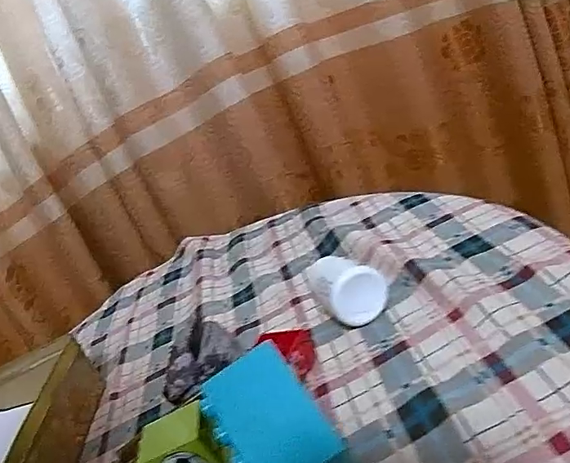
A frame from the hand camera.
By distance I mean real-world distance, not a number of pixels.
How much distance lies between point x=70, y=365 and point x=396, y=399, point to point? 26 cm.
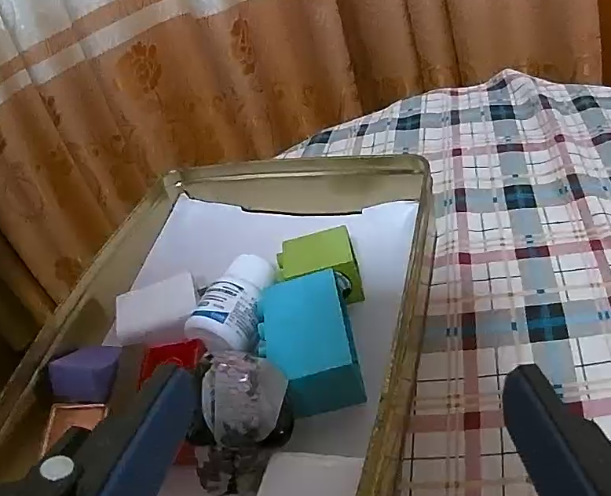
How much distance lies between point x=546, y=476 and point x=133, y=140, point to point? 74 cm.
